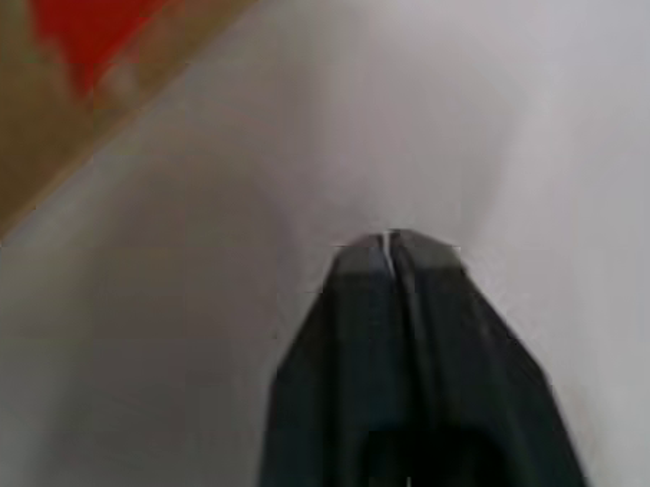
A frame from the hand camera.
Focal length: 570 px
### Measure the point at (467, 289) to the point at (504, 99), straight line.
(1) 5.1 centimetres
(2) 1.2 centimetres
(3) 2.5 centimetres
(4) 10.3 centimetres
4

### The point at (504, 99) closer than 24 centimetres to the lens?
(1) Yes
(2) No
1

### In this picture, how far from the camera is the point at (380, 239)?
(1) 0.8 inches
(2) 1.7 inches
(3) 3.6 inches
3

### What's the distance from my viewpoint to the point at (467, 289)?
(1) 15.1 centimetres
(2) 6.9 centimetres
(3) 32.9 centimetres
2

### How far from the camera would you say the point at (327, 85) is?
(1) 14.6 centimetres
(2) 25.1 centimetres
1

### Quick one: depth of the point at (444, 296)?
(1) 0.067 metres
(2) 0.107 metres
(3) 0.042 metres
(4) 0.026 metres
1

